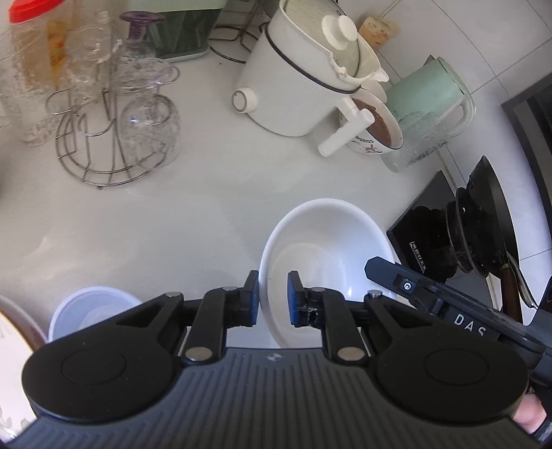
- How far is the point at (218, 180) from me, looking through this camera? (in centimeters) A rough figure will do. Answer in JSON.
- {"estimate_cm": 33}
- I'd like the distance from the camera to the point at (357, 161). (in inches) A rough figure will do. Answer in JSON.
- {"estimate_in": 19}
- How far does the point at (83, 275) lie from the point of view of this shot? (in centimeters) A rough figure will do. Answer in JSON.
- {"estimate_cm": 22}
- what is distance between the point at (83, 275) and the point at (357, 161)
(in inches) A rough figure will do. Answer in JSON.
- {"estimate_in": 19}
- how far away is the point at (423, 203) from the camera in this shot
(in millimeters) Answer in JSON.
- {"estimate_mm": 560}
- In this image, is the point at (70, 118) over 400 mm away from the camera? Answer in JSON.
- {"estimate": false}
